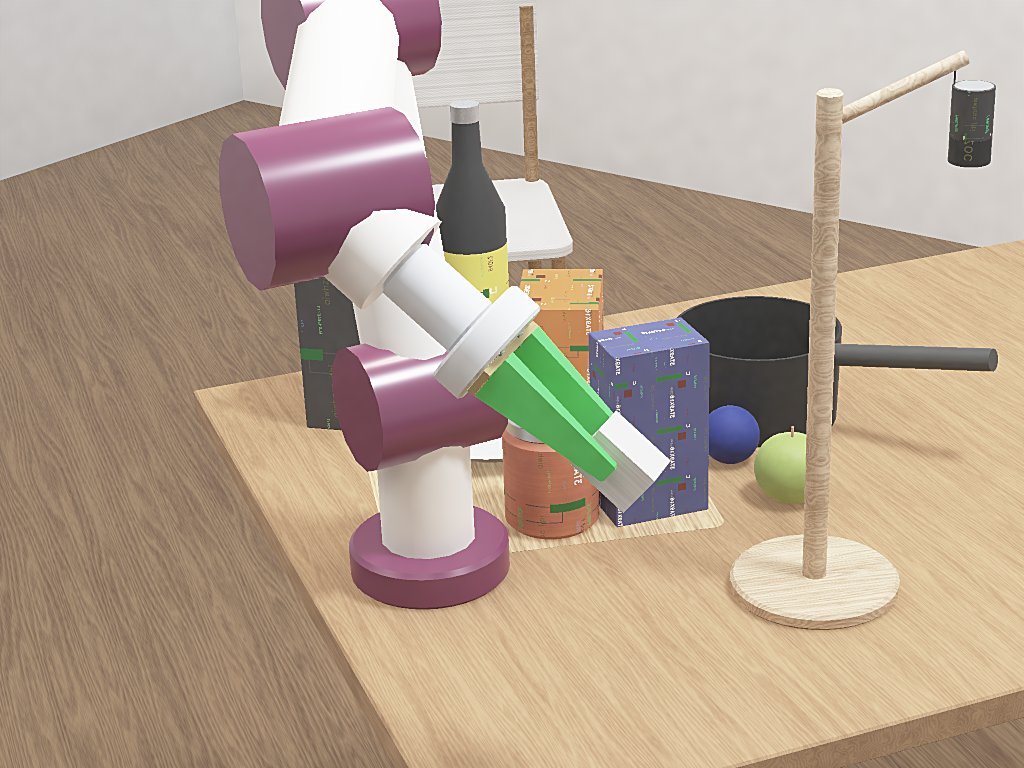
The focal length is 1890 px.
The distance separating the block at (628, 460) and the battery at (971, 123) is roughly 0.4 m.
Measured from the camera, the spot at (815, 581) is 1.6 m away.
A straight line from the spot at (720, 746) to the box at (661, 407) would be 0.4 m long.
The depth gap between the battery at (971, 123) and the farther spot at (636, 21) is 3.7 m.
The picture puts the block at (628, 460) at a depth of 1.3 m.
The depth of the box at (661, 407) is 1.7 m.
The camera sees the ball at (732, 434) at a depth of 1.8 m.
